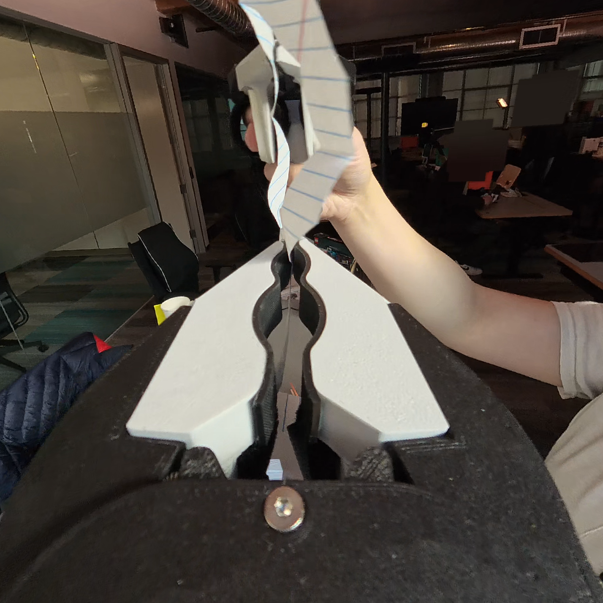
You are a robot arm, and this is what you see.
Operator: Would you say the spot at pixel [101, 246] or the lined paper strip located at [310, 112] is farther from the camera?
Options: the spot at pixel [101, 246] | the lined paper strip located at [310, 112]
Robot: the spot at pixel [101, 246]
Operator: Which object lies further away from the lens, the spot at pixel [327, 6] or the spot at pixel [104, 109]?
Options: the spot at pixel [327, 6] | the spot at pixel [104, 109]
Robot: the spot at pixel [327, 6]
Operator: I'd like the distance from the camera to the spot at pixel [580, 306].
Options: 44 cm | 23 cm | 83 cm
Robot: 44 cm
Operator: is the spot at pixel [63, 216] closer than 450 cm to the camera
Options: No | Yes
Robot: Yes
